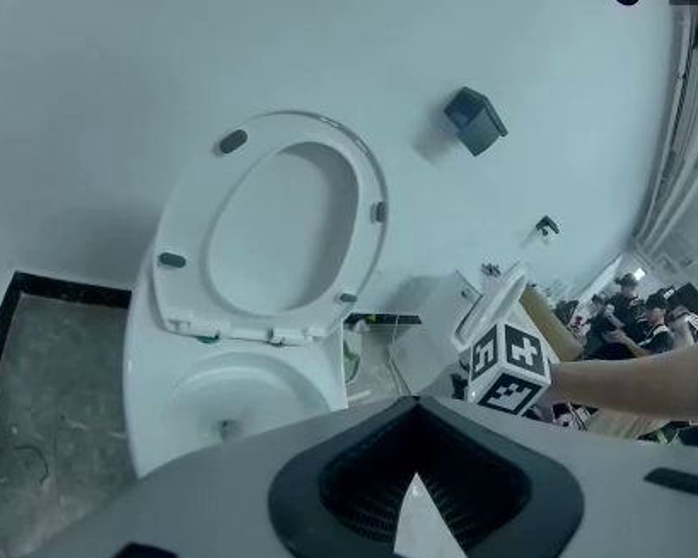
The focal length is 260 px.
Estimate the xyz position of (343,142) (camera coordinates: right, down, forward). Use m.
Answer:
(-0.015, -0.215, 0.381)

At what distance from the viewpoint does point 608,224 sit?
5.888ft

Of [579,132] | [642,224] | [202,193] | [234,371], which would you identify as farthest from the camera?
[642,224]

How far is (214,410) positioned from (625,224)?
419.6 centimetres

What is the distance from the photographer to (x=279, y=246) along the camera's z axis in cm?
46.6

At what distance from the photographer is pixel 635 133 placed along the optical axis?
0.928 meters

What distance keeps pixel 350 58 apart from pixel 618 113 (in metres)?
1.583

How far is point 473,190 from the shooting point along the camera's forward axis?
0.956m

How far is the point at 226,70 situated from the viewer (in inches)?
18.07

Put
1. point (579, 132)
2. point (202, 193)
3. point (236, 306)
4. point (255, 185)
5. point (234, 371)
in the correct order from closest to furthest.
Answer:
1. point (202, 193)
2. point (255, 185)
3. point (236, 306)
4. point (234, 371)
5. point (579, 132)

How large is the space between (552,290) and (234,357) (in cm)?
290.2

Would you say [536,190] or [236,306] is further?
[536,190]

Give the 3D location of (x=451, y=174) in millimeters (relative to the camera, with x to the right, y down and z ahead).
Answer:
(371, -394, 862)

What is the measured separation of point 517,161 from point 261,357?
1.193 meters

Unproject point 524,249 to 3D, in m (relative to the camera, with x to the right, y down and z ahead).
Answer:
(1.211, -0.198, 1.506)

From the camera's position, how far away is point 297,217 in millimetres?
452

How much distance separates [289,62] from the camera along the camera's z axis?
482mm

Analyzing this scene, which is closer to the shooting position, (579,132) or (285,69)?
(285,69)

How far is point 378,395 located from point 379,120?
3.689 ft

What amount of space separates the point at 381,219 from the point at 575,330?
2.516m

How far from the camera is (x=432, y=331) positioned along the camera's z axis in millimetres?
1197

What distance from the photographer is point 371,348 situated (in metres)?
1.359

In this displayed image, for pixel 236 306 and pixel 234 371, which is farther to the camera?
pixel 234 371
